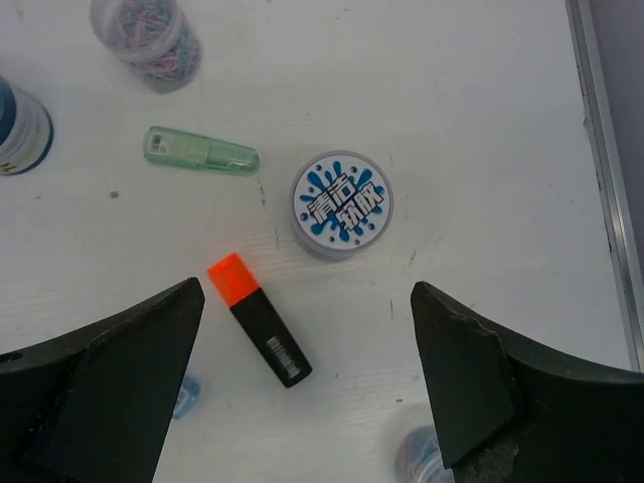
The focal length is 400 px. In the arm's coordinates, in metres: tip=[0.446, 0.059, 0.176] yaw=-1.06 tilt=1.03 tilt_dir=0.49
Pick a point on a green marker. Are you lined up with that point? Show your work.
Green marker: at (166, 146)
Spot straight below the gripper: (306, 296)
Error right in the image: about -0.105 m
Error up in the image: about 0.108 m
Image right, in the arm's axes = (cos(yaw), sin(yaw)) = (cos(-1.06), sin(-1.06)) = (0.489, -0.872)
Image up, in the arm's axes = (-sin(yaw), cos(yaw)) = (0.872, 0.489)
Move = error right * image right + error up * image up = -0.105 * (0.489, -0.872) + 0.108 * (0.872, 0.489) = (0.043, 0.144) m
Target = tip + move = (0.446, 0.059) + (0.043, 0.144) = (0.489, 0.203) m
Length of the move = sqrt(0.043^2 + 0.144^2) = 0.150 m
Lined up (within 0.02 m)? 0.150 >= 0.02, so no
